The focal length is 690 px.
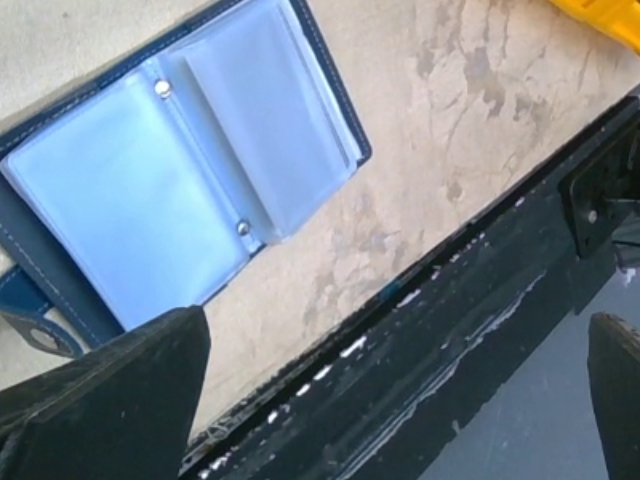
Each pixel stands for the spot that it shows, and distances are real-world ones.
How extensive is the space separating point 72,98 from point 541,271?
0.334m

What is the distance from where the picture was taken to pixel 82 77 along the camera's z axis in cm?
26.7

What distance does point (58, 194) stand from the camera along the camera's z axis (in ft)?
0.844

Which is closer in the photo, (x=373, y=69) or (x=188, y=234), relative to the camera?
(x=188, y=234)

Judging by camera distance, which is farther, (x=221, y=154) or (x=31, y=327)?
(x=221, y=154)

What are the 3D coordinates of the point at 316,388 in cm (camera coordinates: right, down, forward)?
(-0.1, 7.7, 36.5)

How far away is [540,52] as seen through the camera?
1.440 ft

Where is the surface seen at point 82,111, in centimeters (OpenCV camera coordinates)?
(-8.3, -4.6, 26.0)

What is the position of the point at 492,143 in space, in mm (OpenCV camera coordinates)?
(110, -61, 425)

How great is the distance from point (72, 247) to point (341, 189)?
13.9 centimetres

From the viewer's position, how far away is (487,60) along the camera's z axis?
16.03 inches

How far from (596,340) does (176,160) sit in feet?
0.649

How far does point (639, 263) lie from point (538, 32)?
0.244 metres

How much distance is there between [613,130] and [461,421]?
0.831 ft

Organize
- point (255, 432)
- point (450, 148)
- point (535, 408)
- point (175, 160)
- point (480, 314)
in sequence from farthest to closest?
point (535, 408)
point (480, 314)
point (450, 148)
point (255, 432)
point (175, 160)

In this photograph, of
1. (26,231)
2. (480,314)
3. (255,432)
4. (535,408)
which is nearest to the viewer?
(26,231)

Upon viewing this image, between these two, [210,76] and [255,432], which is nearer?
[210,76]

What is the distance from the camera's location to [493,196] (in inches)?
17.15

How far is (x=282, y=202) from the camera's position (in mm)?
321

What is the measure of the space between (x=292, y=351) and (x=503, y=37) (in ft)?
0.750

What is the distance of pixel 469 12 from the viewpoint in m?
0.389

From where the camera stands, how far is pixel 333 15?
1.083ft

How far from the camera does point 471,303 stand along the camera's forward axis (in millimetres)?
434
